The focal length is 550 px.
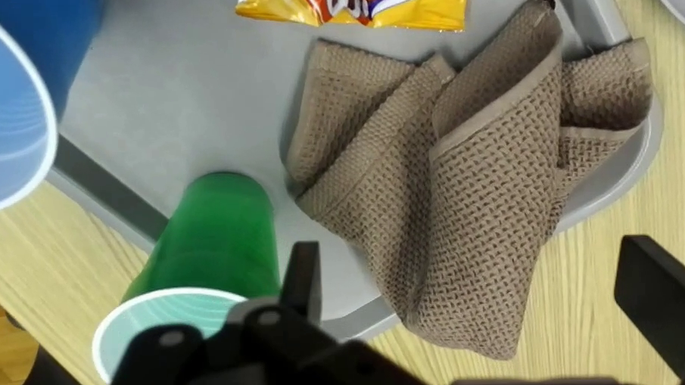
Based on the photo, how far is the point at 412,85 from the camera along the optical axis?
302 mm

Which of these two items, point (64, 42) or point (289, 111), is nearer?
point (64, 42)

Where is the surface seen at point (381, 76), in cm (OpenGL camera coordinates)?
(2.2, 6.5, -30.8)

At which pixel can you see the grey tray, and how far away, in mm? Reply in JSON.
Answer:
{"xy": [201, 106], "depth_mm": 317}

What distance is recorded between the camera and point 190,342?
10.6 cm

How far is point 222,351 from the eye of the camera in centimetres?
11.1

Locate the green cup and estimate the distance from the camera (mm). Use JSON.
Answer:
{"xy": [216, 238], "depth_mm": 275}

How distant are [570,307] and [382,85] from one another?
252 mm

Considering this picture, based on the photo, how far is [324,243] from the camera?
378mm

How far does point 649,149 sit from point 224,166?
0.854ft

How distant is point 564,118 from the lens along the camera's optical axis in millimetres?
330

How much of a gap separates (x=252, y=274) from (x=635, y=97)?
0.228 meters

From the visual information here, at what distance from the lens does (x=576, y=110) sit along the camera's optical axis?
0.326 meters

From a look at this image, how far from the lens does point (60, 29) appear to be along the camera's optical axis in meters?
0.215

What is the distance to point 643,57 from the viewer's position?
0.290 m

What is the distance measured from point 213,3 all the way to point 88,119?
0.100m

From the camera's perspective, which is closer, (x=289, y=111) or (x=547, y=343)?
(x=289, y=111)

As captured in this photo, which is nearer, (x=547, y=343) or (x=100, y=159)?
(x=100, y=159)

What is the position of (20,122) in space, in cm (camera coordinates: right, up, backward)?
(-13.8, 3.0, -24.4)
